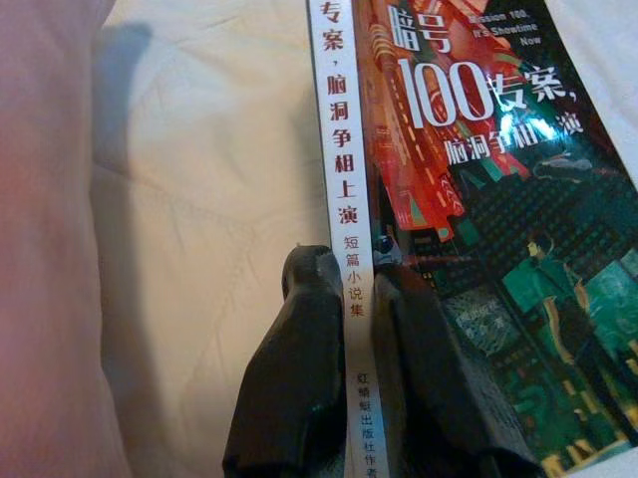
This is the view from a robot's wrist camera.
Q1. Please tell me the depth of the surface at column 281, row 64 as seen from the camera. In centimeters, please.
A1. 19.8 cm

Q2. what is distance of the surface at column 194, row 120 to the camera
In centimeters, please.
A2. 18.7 cm

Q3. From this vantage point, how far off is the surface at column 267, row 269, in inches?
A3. 6.4 in

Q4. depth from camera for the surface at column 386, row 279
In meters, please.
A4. 0.087 m

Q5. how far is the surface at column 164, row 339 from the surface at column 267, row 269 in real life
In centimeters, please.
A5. 4.6 cm

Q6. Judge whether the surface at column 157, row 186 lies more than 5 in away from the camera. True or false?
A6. true

